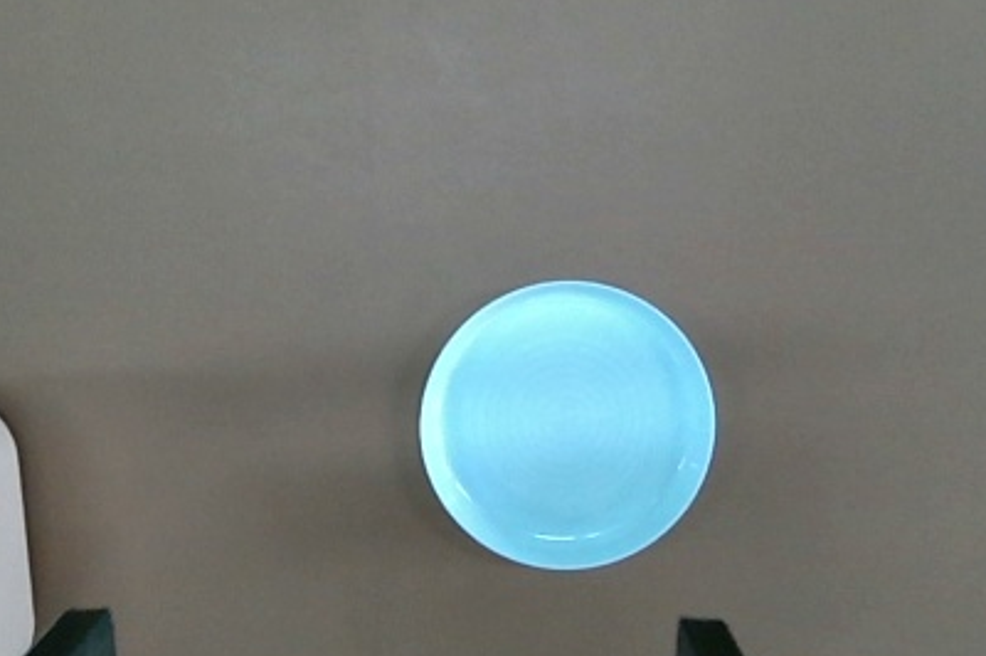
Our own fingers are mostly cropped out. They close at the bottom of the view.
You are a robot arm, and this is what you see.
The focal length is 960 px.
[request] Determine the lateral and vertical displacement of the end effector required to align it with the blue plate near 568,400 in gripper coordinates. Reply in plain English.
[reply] It's 79 millimetres to the right and 60 millimetres down in the gripper's frame.
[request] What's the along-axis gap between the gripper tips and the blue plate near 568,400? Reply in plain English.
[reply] 438 millimetres or so.
